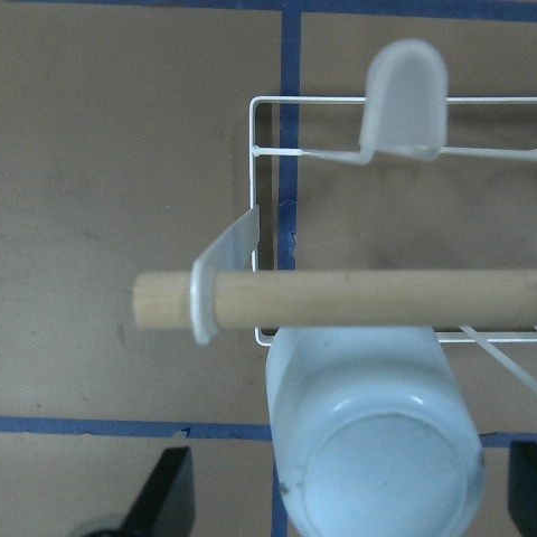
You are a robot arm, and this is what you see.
finger-to-wooden bar at (x=396, y=298) gap: 6.7 centimetres
